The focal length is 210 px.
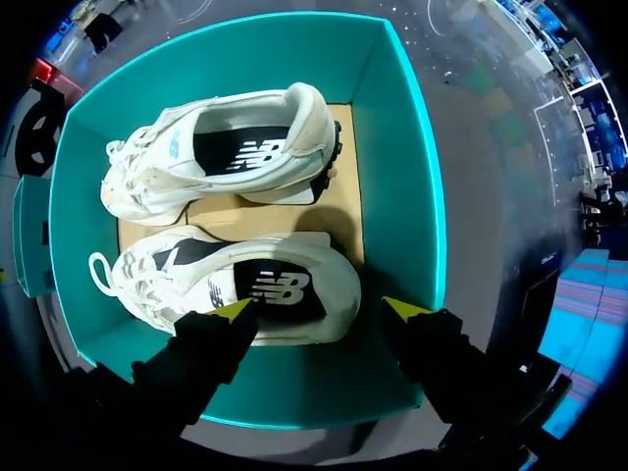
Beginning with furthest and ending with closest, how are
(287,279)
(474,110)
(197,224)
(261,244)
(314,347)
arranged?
1. (474,110)
2. (197,224)
3. (314,347)
4. (287,279)
5. (261,244)

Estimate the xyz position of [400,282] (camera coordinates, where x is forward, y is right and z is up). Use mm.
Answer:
(143, 62, -42)

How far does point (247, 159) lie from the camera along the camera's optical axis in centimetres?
17.9

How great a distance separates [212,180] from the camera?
12.4 cm

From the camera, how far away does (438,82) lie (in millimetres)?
255

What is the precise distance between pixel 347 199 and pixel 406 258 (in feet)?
0.37

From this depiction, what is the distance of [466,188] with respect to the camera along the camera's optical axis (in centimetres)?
25.5

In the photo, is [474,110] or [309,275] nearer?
[309,275]

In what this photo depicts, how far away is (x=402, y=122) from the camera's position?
11.8 cm

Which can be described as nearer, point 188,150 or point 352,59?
point 188,150

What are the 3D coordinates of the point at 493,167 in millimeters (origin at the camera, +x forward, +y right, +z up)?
(262, 311, 105)

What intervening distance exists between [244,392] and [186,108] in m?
0.23

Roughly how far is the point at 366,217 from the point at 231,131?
6.48 inches

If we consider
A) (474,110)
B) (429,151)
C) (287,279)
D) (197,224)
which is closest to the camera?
(429,151)

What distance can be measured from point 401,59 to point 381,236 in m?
0.15

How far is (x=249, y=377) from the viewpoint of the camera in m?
0.14

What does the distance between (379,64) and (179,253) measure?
22.9 centimetres

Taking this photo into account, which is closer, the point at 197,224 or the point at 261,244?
the point at 261,244

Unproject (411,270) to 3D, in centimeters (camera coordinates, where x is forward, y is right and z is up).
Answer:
(12.7, 6.2, -3.0)

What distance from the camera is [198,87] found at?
0.498 feet

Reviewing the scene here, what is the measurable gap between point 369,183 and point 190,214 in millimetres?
208

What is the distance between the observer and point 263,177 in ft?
0.44

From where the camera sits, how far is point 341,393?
12.4cm
